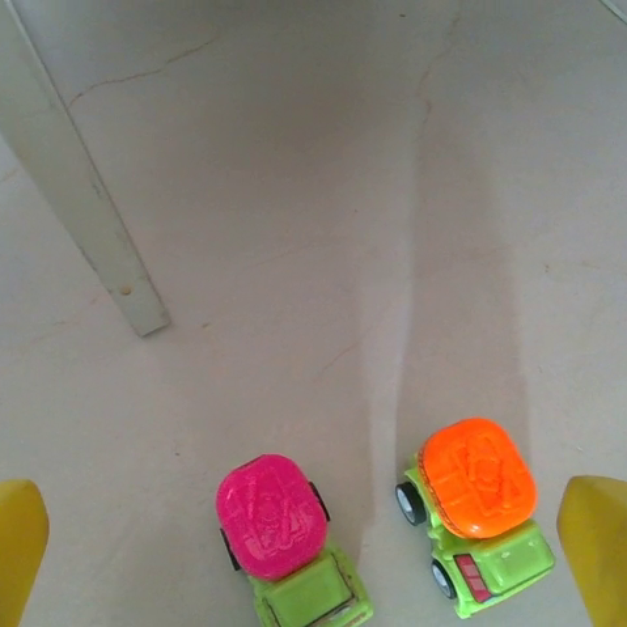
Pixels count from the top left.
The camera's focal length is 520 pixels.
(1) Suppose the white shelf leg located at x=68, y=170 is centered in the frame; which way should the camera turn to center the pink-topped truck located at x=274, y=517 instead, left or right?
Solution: right
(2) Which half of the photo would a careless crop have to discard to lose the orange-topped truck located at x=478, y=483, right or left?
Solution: right
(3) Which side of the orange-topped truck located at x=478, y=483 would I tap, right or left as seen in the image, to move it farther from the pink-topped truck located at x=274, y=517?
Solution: left
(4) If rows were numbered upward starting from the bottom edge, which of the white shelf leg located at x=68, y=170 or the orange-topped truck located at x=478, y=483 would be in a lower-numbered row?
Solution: the orange-topped truck
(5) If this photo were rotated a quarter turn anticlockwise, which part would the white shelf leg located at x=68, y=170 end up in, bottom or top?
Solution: bottom
